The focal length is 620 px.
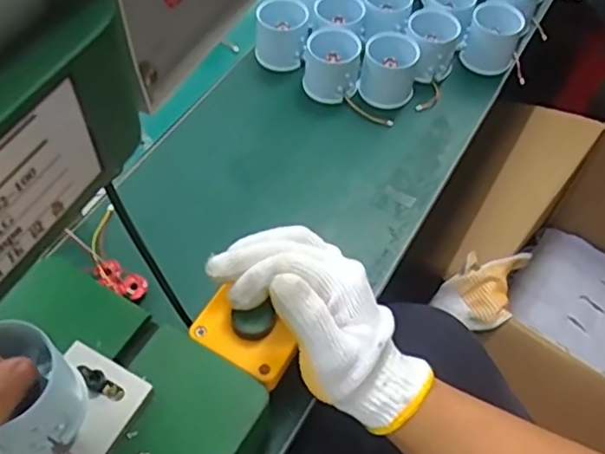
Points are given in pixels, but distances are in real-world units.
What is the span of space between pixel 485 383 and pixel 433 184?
182 mm

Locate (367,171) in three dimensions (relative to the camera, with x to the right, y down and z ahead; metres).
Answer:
(0.059, -0.051, 0.572)

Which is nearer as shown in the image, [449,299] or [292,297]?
[292,297]

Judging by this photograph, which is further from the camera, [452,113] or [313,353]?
[452,113]

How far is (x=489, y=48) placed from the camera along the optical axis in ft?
2.099

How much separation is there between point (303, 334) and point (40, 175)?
0.799ft

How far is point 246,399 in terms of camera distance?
386mm

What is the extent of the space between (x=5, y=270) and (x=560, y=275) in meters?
1.208

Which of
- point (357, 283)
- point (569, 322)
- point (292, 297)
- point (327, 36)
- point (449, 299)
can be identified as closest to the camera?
point (292, 297)

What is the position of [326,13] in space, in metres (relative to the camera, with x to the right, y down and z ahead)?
(0.024, -0.219, 0.638)

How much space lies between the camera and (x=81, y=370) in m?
0.377

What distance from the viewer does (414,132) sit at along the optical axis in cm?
59.7

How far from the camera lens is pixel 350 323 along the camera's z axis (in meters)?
0.389

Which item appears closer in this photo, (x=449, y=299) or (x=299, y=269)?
(x=299, y=269)

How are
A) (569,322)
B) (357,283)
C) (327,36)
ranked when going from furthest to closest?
(569,322) > (327,36) > (357,283)

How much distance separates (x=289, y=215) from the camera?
0.552m

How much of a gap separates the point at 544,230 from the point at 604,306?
0.183m

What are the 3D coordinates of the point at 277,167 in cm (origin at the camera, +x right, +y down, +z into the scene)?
(-2.3, -5.5, 57.4)

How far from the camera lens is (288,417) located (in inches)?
17.42

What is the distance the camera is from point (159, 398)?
385mm

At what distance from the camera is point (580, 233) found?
48.27 inches

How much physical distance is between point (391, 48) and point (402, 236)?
200 mm

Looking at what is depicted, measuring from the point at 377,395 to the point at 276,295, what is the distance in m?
0.107
